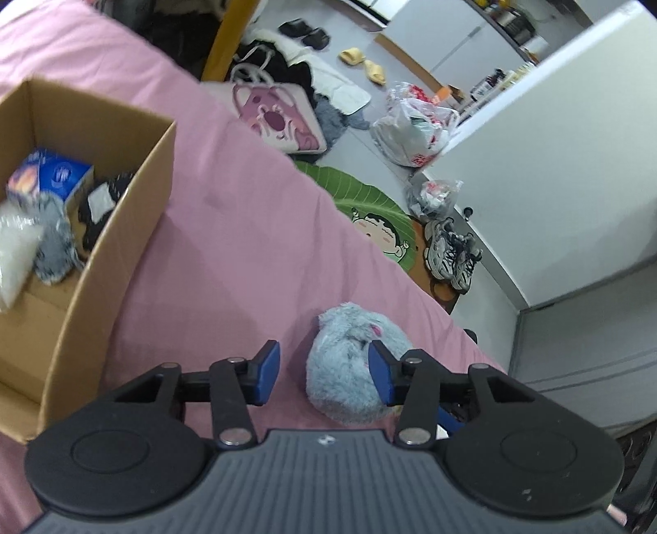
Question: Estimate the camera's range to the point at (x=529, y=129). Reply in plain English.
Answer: 0.753 m.

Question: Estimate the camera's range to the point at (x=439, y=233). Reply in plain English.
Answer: 0.989 m.

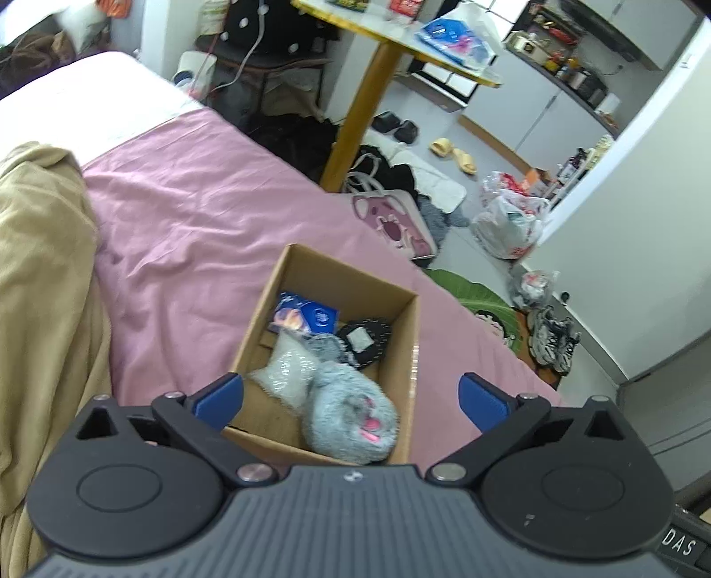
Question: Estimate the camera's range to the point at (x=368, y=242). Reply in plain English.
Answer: 0.448 m.

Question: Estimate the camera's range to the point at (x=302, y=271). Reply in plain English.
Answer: 0.335 m.

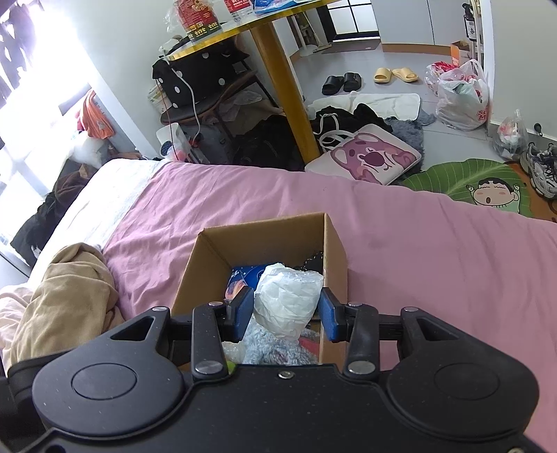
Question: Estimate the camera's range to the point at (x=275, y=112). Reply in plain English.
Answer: 1.247 m.

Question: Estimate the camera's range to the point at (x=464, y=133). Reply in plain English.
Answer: 0.879 m.

